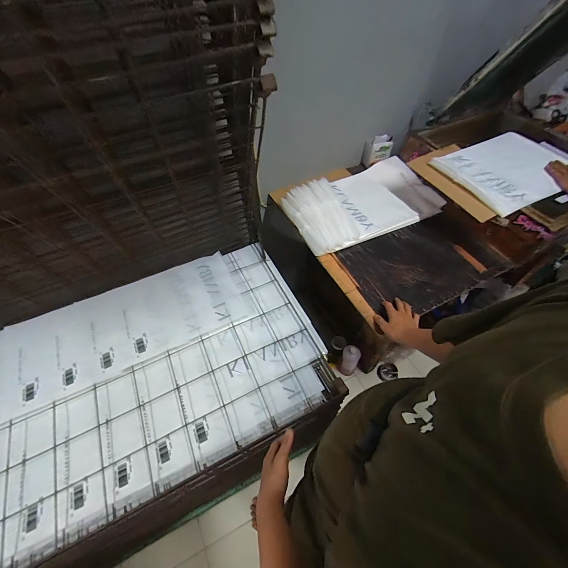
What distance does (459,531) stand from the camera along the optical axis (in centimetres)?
15.8

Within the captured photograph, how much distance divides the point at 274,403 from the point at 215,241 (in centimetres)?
58.1

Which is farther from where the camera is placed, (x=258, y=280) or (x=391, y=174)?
(x=391, y=174)

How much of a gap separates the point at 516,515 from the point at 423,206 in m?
1.086

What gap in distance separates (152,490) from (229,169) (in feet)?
2.729

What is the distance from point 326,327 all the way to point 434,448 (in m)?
1.278

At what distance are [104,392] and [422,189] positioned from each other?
1263mm

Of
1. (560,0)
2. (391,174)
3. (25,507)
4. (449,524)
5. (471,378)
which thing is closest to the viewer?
(449,524)

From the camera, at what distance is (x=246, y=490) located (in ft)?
3.856

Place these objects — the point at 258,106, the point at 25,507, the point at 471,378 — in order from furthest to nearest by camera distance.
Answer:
the point at 25,507 → the point at 258,106 → the point at 471,378

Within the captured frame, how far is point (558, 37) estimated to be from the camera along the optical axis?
0.858 meters

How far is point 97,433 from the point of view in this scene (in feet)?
2.348

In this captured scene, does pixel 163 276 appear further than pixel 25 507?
Yes

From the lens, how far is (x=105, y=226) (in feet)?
2.474

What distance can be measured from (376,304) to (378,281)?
8.4 centimetres

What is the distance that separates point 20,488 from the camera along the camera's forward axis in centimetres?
65.3

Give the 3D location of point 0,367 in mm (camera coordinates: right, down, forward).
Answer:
(-794, 233, 795)

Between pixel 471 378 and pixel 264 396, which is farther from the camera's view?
pixel 264 396

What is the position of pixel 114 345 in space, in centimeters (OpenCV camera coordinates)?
(-49.1, 17.9, 82.2)

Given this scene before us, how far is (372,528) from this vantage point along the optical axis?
0.213 meters

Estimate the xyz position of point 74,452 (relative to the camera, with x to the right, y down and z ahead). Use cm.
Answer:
(-51.3, 41.3, 69.7)

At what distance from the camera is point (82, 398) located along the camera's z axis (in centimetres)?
75.9

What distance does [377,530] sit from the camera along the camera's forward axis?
0.677 feet
